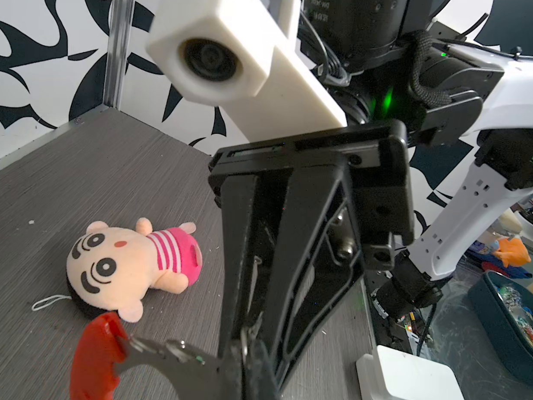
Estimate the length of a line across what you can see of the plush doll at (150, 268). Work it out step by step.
Physical size ≈ 17.5 cm
Edge pixels: (66, 275), (201, 265)
Apparent size = √((201 - 66)² + (275 - 265)²) = 135 px
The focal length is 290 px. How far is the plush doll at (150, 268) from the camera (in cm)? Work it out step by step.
Distance from the camera = focal length × physical size / apparent size = 290 × 17.5 / 135 = 37.6 cm
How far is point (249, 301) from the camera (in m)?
0.12
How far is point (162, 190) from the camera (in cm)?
60.8
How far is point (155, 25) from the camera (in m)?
0.09
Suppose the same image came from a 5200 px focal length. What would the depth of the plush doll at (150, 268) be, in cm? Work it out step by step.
Distance from the camera = focal length × physical size / apparent size = 5200 × 17.5 / 135 = 674.1 cm
